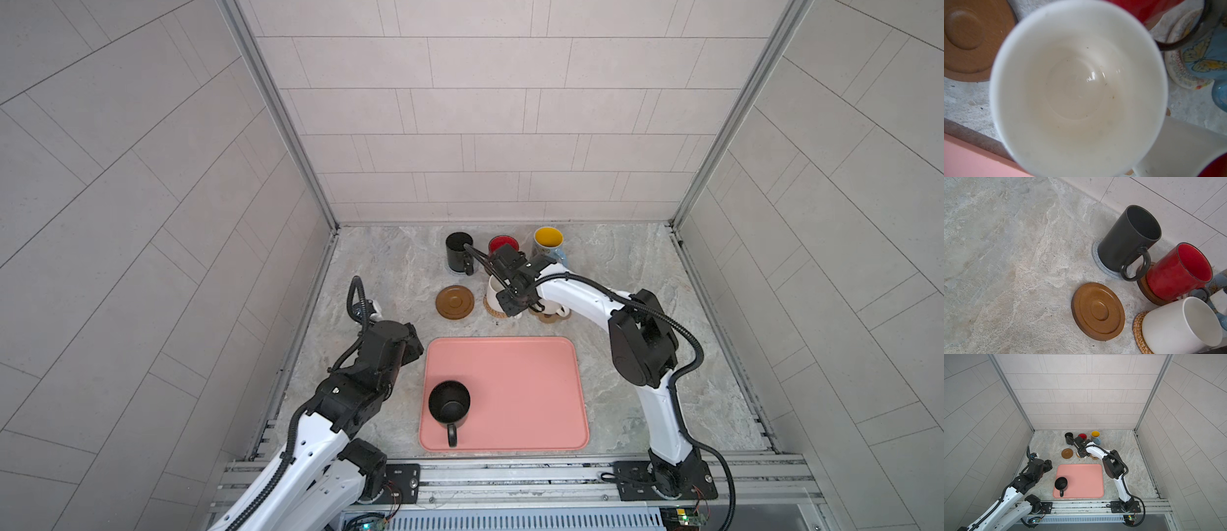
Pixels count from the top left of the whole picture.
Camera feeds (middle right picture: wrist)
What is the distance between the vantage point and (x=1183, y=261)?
45.5 centimetres

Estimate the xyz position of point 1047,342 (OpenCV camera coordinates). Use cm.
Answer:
(-6.1, 11.8, 27.2)

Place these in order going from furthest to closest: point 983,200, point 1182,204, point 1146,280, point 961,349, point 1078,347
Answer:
point 1182,204
point 1146,280
point 983,200
point 1078,347
point 961,349

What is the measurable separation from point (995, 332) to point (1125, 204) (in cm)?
50.1

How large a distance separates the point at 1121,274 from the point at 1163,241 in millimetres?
240

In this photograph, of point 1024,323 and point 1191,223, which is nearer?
point 1024,323

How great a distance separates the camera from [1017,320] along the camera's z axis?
26.8cm

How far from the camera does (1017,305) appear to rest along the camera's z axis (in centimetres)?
28.3

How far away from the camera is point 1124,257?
39.9 centimetres

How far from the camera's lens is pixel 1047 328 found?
0.940ft

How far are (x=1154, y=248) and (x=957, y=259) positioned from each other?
19.50 inches

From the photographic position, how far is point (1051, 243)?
1.300 ft

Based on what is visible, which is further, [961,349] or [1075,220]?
[1075,220]

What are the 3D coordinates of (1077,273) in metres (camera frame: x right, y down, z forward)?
(-0.020, 0.019, 0.383)

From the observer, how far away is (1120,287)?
0.420 m

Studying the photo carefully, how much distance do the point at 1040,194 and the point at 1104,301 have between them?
28.8cm

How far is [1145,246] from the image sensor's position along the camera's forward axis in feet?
1.232
